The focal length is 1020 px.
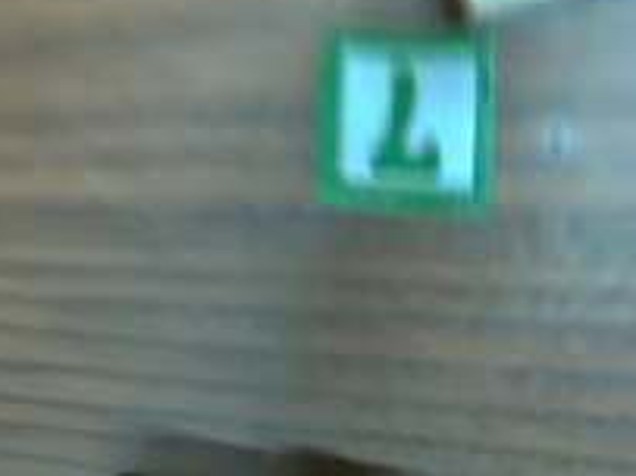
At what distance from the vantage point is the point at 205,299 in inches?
8.26

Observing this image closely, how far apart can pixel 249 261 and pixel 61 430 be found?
55 mm

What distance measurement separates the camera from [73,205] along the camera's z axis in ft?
0.695

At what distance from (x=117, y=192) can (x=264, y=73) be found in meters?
0.040

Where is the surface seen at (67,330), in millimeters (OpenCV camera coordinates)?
(-54, 20, 214)

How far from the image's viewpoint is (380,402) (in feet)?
0.679

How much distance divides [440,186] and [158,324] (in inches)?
2.82

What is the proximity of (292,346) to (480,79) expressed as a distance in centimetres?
6.9

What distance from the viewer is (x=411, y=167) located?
172 millimetres

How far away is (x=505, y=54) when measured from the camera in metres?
0.198

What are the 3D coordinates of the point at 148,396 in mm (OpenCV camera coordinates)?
(-36, 33, 213)

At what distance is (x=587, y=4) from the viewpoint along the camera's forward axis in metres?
0.196

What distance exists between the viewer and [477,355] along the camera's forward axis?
0.204 m

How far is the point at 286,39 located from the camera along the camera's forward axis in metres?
0.203

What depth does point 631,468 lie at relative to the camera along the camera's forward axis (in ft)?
0.662

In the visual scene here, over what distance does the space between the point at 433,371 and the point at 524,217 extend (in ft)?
0.114

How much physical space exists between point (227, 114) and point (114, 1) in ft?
0.112

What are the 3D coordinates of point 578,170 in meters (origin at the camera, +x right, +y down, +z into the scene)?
(0.049, -0.013, 0.198)
